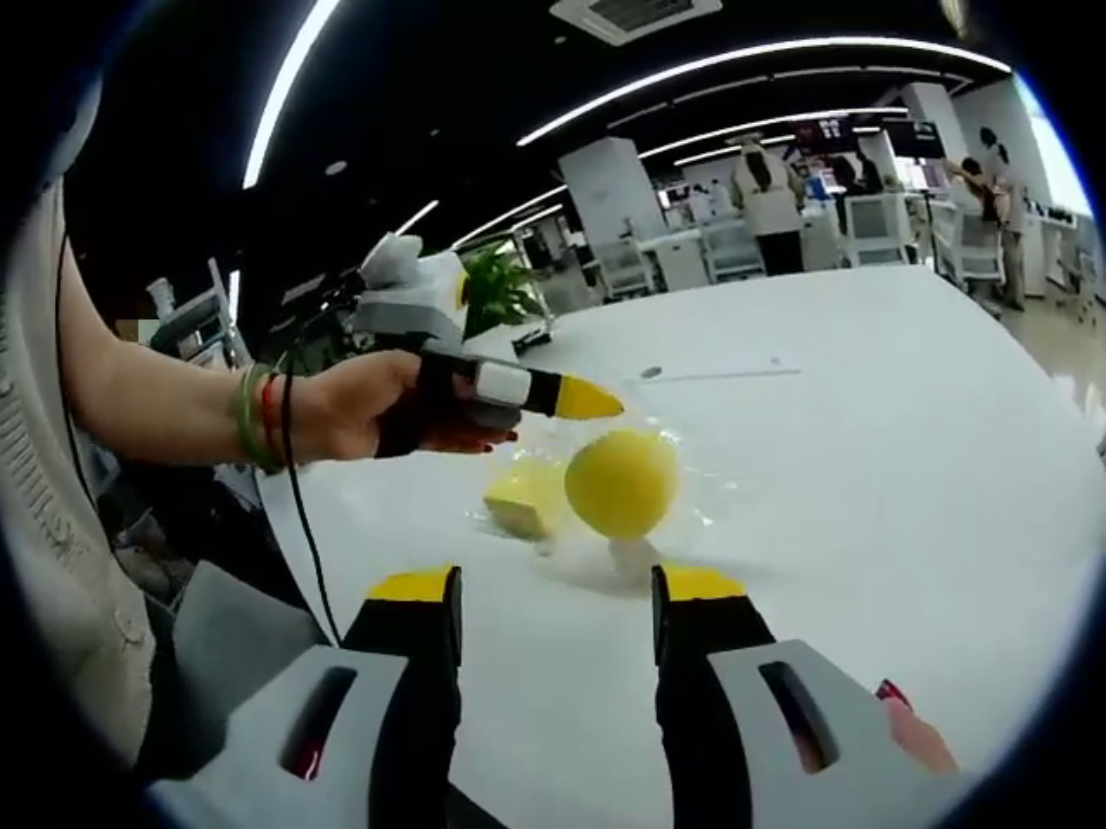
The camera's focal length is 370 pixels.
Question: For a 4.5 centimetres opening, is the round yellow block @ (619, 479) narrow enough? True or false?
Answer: False.

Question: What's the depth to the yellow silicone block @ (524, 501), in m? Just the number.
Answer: 0.351

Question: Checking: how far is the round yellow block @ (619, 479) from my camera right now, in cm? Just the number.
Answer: 23.6

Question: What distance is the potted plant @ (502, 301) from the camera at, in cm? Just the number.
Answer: 81.8

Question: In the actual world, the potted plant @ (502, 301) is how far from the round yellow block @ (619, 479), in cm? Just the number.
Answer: 67.4

